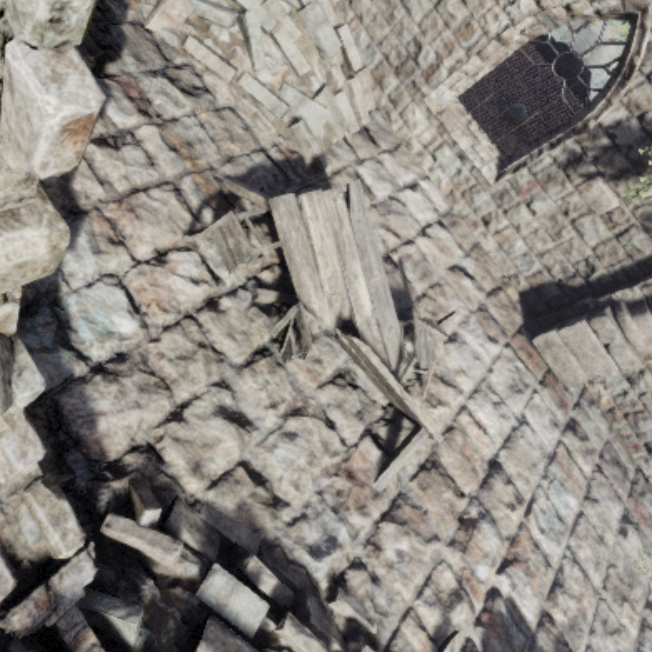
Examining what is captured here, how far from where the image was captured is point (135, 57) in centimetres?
696

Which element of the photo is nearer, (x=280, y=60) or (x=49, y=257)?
(x=49, y=257)

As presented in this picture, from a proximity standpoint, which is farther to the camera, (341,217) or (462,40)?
(462,40)

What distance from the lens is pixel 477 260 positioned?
34.9 ft

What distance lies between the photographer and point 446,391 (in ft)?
28.1

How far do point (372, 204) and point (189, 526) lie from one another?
6111 mm

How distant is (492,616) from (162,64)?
8.62 meters

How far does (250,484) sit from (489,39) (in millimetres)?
8120

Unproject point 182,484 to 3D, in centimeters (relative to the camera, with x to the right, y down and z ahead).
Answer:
(-148, 157, 545)

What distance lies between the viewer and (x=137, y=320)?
572cm

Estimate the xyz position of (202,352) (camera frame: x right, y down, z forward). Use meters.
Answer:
(-1.46, 0.29, 6.12)

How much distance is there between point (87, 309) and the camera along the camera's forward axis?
17.7 feet

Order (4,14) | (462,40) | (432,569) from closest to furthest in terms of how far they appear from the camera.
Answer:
1. (4,14)
2. (432,569)
3. (462,40)

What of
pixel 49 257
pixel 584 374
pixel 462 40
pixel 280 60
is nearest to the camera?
pixel 49 257

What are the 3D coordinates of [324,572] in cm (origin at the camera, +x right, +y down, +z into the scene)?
(-8, 260, 615)

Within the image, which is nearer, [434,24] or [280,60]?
[280,60]

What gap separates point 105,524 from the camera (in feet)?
15.5

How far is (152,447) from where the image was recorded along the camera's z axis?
537 cm

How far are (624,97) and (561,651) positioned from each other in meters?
7.84

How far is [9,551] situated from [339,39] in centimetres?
910

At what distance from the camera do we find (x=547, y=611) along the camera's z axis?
8.21 metres

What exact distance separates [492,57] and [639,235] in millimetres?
3804

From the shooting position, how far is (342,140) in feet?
31.2
